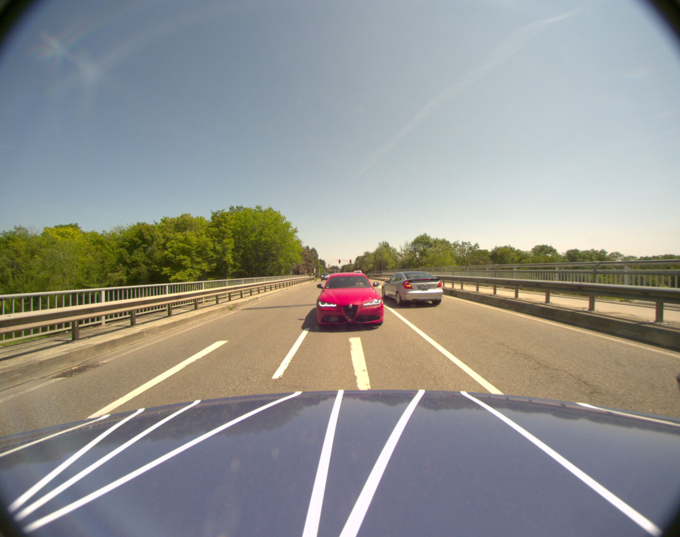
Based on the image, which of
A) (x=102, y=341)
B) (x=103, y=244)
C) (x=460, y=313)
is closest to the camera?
(x=102, y=341)

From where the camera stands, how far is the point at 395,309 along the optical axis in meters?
9.47

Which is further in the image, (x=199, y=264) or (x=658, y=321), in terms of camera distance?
(x=199, y=264)

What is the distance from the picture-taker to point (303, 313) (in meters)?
9.40

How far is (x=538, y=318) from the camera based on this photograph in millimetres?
7000

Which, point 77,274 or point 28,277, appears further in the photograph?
point 28,277

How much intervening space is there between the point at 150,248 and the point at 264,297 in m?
28.0

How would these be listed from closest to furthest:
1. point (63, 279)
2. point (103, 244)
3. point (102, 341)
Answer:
1. point (102, 341)
2. point (63, 279)
3. point (103, 244)

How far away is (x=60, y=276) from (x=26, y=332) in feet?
134

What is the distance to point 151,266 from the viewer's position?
1288 inches

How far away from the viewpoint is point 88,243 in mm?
46202

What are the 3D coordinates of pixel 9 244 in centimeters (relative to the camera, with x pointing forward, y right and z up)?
(4318, -6009, 485)

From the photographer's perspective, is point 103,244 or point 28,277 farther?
point 103,244

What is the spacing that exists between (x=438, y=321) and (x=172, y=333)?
7750 millimetres

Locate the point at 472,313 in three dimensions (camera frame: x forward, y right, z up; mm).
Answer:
(8235, 4512, -1471)

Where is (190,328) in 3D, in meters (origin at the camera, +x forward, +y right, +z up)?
(7.57, -4.78, -1.80)

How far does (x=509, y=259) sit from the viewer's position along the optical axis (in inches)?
2159

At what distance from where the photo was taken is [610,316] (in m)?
6.21

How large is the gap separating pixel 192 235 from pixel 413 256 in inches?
1651

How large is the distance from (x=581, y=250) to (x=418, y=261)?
5419cm

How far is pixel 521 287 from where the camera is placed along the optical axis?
827 cm

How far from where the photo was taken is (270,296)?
15658mm

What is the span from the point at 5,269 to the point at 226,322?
61305 millimetres
